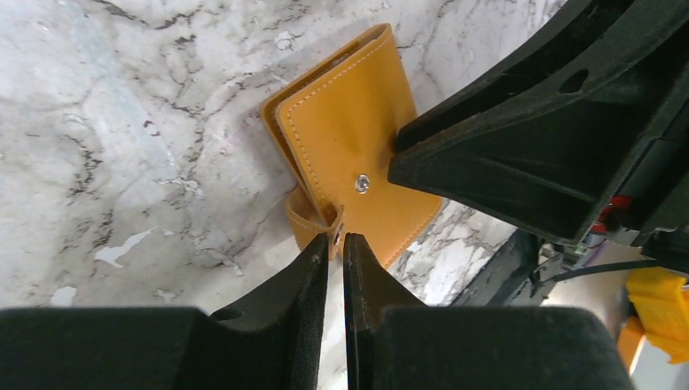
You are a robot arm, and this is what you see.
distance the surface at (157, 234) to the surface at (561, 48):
0.16 m
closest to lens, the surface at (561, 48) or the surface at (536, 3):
the surface at (561, 48)
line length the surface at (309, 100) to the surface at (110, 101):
0.06 m
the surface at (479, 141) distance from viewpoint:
0.15 m
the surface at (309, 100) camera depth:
0.14 m
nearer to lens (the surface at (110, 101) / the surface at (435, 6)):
the surface at (110, 101)
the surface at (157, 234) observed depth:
0.14 m
